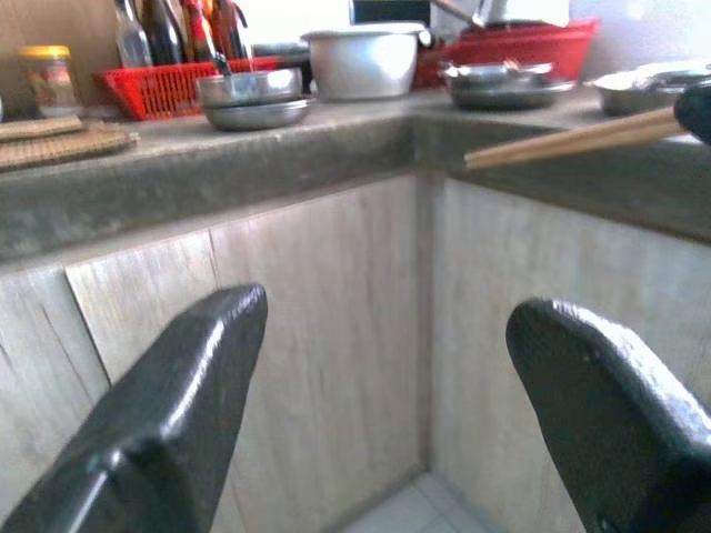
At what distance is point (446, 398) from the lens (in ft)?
2.87

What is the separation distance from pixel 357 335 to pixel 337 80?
1.515ft

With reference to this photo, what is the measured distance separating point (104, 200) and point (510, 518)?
0.85 meters

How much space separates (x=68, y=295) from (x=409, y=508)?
77.6 centimetres

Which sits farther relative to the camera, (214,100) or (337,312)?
(337,312)

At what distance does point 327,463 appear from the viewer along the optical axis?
32.00 inches

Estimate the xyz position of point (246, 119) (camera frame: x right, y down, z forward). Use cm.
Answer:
(-14.0, -18.2, 56.1)

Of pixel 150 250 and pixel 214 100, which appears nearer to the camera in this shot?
pixel 150 250

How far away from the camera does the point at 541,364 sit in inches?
3.52

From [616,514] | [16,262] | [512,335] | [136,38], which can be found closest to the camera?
[616,514]

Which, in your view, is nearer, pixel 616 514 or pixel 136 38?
pixel 616 514

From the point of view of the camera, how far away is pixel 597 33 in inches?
36.87

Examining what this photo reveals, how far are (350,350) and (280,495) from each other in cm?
29.1

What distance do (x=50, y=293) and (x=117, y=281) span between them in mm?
62

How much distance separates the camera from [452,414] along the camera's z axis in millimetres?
877

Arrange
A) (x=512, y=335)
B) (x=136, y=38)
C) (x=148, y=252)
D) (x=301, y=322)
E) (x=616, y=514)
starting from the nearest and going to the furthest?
(x=616, y=514) → (x=512, y=335) → (x=148, y=252) → (x=301, y=322) → (x=136, y=38)

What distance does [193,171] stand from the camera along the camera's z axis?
49.8 cm

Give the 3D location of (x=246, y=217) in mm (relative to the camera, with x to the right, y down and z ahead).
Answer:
(-138, -59, 555)

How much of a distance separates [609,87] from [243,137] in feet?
1.39

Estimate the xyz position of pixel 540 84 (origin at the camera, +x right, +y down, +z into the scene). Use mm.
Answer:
(251, -249, 618)

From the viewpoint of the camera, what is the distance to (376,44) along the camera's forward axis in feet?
2.54

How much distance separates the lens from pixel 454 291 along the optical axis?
736 mm

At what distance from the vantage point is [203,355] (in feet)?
0.22
